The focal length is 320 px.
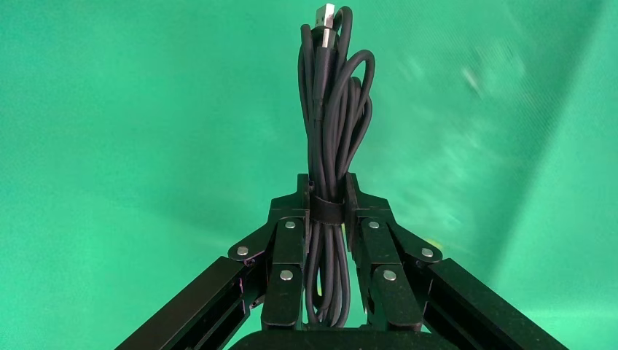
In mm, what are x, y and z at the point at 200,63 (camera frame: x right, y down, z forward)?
(-78, -81, 223)

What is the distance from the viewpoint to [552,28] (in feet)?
0.603

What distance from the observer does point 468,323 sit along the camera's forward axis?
0.294ft

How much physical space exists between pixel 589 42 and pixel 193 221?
0.941 ft

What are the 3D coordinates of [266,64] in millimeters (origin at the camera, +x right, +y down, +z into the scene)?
(-30, -78, 216)

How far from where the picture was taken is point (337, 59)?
0.465ft

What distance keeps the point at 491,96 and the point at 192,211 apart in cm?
22.7

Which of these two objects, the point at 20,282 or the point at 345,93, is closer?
the point at 345,93

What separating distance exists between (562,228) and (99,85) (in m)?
0.344

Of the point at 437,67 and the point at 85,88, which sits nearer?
the point at 437,67

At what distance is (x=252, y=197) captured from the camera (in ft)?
0.784

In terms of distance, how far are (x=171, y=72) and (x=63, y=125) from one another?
107 mm

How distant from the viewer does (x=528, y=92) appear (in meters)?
0.193

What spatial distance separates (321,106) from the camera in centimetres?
14.4

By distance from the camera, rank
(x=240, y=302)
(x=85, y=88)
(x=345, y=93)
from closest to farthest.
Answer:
(x=240, y=302) < (x=345, y=93) < (x=85, y=88)

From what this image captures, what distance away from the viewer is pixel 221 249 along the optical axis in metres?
0.253

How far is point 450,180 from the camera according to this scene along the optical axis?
0.696ft

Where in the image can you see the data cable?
(331, 109)
